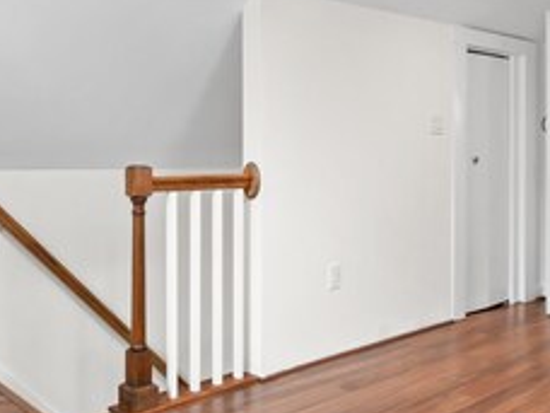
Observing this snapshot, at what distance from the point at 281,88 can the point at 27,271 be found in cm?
169

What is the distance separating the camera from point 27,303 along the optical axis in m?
3.59

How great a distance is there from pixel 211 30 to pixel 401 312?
1.89 metres

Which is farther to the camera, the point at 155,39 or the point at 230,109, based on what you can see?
the point at 230,109

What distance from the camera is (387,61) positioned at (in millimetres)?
3641

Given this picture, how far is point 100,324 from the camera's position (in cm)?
400

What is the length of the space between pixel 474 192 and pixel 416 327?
1040 mm

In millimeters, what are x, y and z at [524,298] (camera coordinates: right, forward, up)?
(1697, 4806, -608)

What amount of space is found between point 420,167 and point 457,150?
1.20ft

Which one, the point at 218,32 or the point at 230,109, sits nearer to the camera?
the point at 218,32

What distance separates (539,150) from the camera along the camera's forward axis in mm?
4780

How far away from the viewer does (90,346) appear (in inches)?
157

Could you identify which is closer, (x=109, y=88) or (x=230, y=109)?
(x=109, y=88)

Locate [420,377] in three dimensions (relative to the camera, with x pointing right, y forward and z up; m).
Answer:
(0.65, 3.19, -0.76)

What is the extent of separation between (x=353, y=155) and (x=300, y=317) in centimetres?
86

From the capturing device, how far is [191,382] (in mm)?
2908

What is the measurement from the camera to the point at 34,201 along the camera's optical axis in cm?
357

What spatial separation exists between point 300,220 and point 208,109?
0.81 m

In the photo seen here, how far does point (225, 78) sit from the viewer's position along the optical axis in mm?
3408

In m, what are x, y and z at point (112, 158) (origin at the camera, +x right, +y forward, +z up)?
(-0.88, 3.60, 0.27)

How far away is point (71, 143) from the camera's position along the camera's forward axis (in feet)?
11.0
